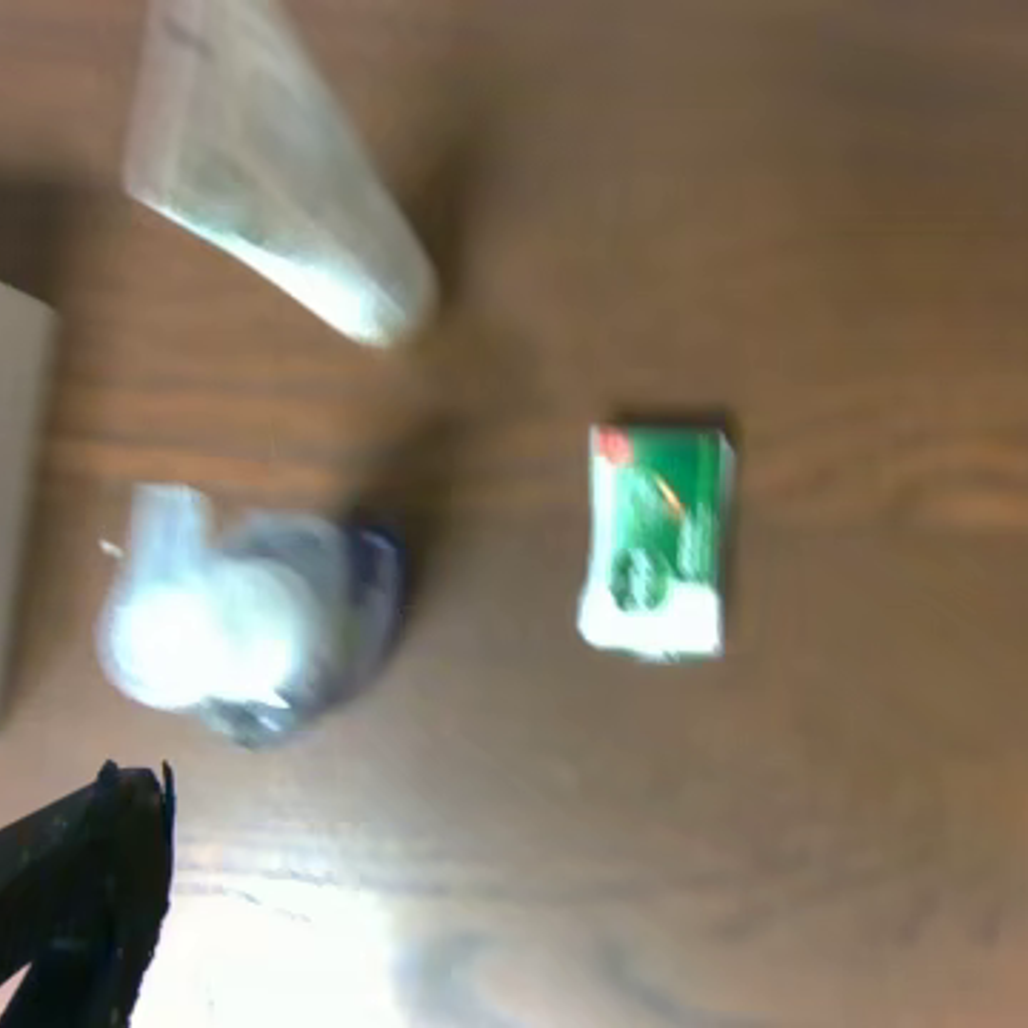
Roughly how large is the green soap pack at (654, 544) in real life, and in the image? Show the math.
Actual size ≈ 9.4 cm
Endpoints: (647, 657), (663, 426)
Apparent size = √((663 − 647)² + (657 − 426)²) = 232 px
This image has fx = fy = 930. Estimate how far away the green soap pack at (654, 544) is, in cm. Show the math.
Depth = focal length × actual size ÷ apparent size = 930 × 9.4 ÷ 232 = 37.7 cm
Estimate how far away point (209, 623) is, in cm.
24.2
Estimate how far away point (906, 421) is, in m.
0.412
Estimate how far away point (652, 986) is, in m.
0.393
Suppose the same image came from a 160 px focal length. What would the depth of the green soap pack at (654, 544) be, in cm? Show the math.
Depth = focal length × actual size ÷ apparent size = 160 × 9.4 ÷ 232 = 6.5 cm
